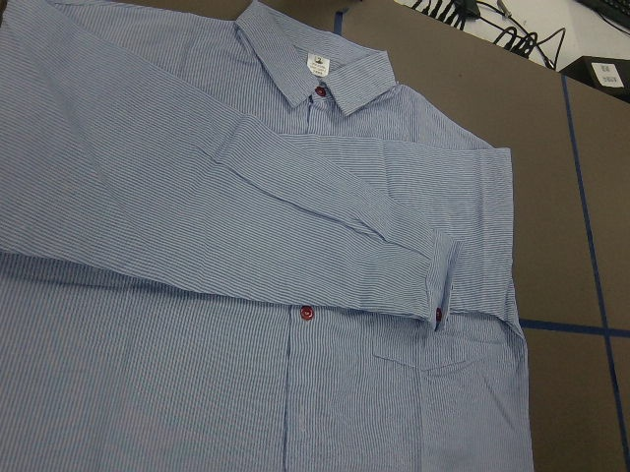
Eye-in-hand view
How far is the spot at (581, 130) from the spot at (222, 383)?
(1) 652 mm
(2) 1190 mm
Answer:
(1) 652 mm
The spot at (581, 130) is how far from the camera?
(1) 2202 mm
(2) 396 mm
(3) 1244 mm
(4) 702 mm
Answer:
(4) 702 mm
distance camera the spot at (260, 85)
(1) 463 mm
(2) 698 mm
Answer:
(1) 463 mm
